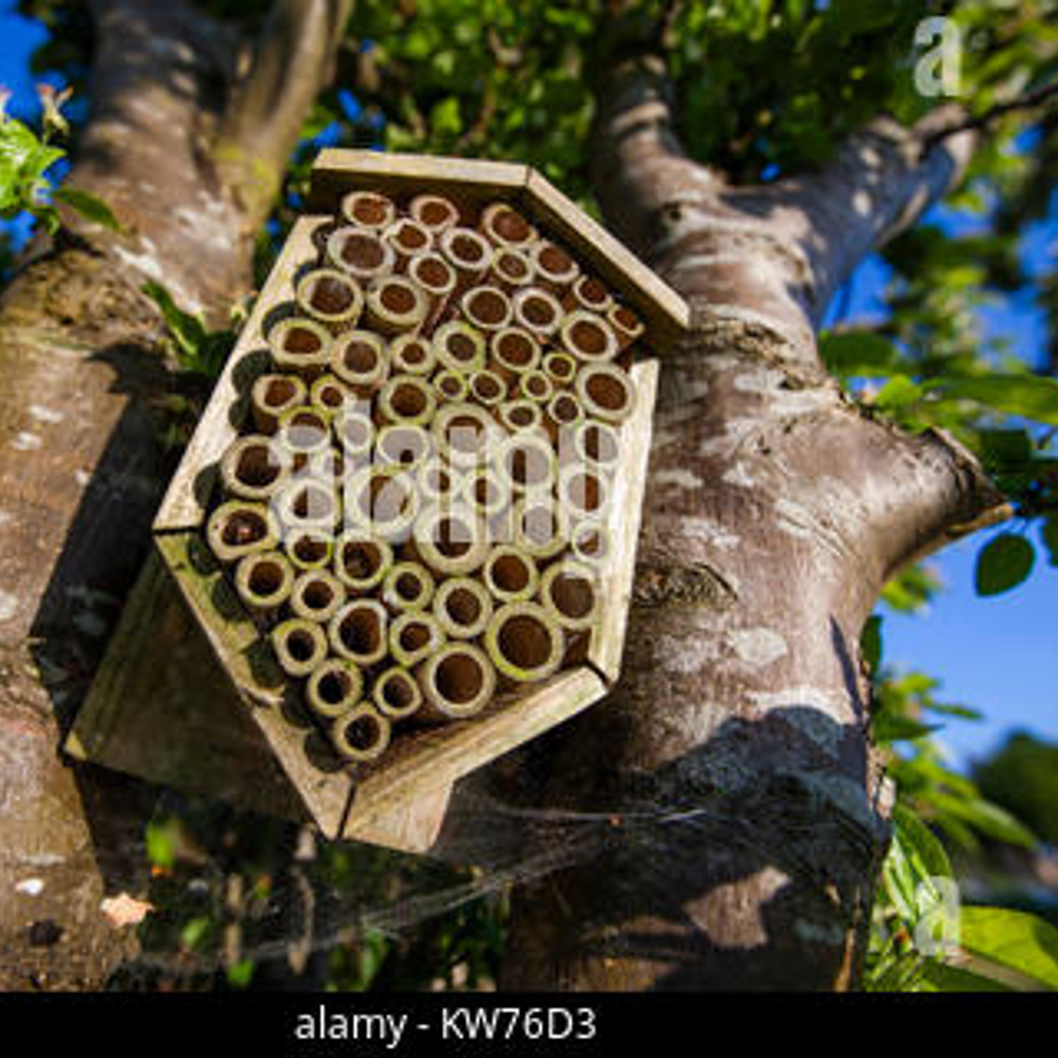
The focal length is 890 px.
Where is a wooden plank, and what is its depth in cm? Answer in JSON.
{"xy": [626, 524], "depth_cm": 33.8}
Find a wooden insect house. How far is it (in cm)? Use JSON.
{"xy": [395, 507], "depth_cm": 31.3}
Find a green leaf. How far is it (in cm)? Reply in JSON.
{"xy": [1036, 950], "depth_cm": 32.4}
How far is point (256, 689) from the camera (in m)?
0.29
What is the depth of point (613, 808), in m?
0.31
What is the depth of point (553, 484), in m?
0.34
